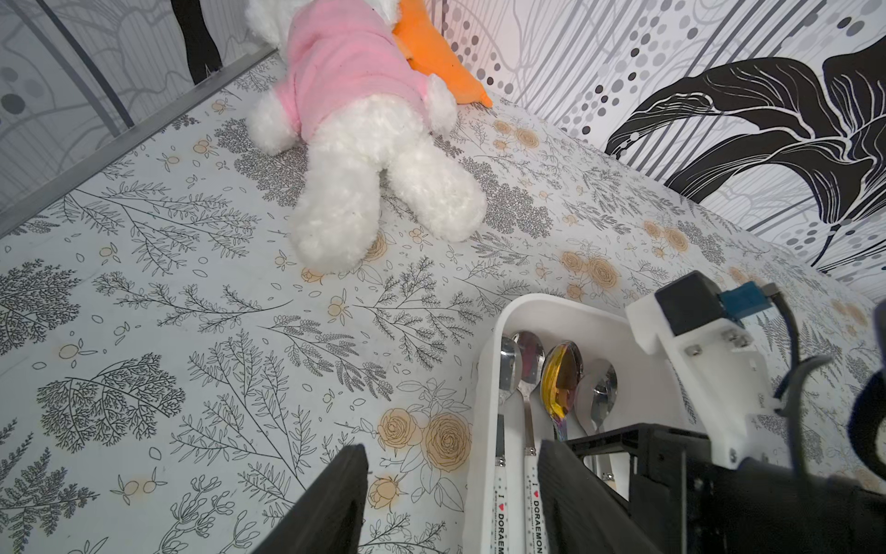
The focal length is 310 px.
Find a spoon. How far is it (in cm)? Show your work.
Position in the image: (564, 368)
Opposite edges: (541, 384), (575, 393)
Size in pixels = √((575 - 541)² + (393 - 384)²) = 35 px
Physical size ≈ 3.1 cm
Distance from the camera = focal length · physical size / size in pixels = 310 · 3.1 / 35 = 27.5 cm
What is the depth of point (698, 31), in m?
0.383
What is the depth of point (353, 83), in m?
0.264
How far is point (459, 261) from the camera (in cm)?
32.5
